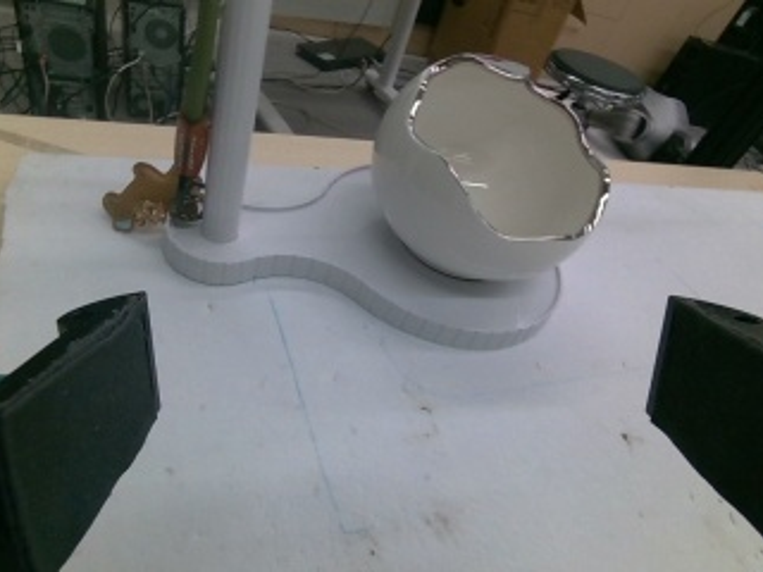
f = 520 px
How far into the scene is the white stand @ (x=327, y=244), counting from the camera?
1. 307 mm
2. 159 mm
1.
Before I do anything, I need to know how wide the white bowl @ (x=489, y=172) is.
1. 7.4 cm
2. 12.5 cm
2.
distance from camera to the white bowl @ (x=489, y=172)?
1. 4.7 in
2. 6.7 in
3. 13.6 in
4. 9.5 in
3.
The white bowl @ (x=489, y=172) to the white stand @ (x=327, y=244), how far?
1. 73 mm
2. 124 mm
2.
